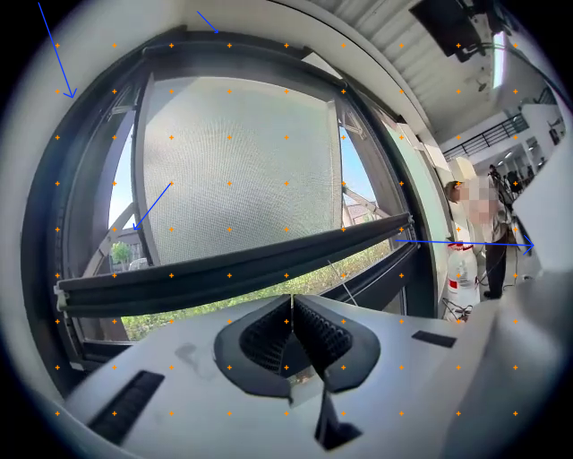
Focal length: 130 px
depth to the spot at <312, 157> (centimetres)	55.9
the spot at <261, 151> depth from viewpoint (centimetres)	45.7
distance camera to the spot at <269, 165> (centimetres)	48.3
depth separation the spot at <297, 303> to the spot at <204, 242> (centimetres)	32.3
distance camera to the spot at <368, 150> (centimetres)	45.5
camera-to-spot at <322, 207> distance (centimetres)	63.3
